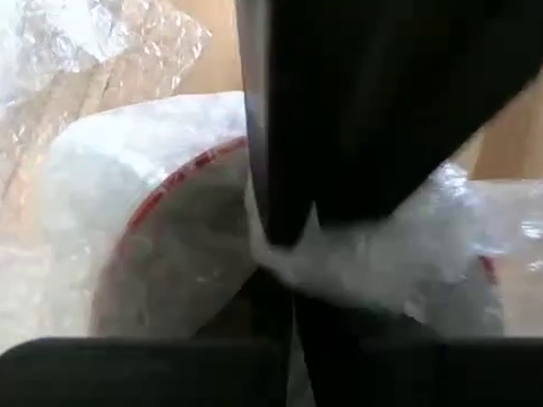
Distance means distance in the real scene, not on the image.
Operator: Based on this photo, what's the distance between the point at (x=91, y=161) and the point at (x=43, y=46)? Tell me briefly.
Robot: 5.1 centimeters or so.
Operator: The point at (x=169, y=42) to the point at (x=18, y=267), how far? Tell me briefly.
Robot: I'd say 10.9 centimeters.
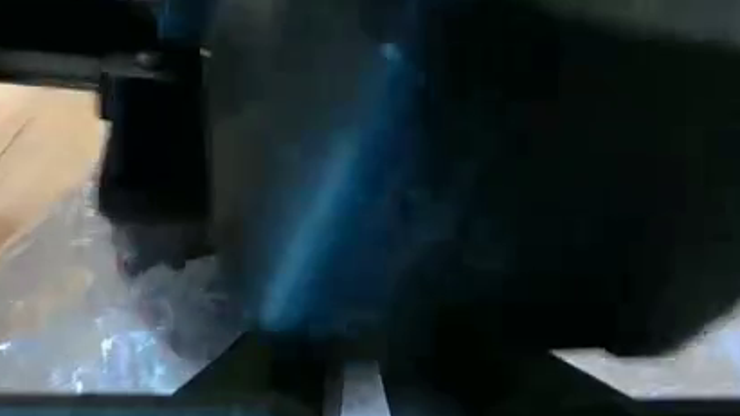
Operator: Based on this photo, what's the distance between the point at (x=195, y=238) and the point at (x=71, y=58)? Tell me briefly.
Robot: 4.4 centimeters or so.
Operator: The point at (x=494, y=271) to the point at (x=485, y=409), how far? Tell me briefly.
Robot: I'd say 1.3 centimeters.
